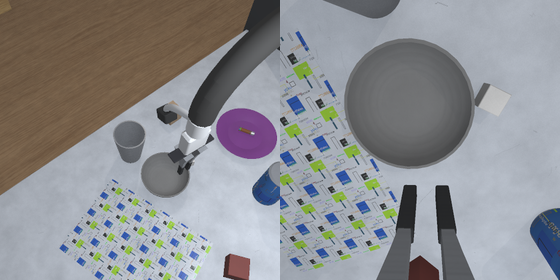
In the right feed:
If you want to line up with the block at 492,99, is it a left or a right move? I'm going with right.
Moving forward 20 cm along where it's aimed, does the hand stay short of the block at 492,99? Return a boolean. False
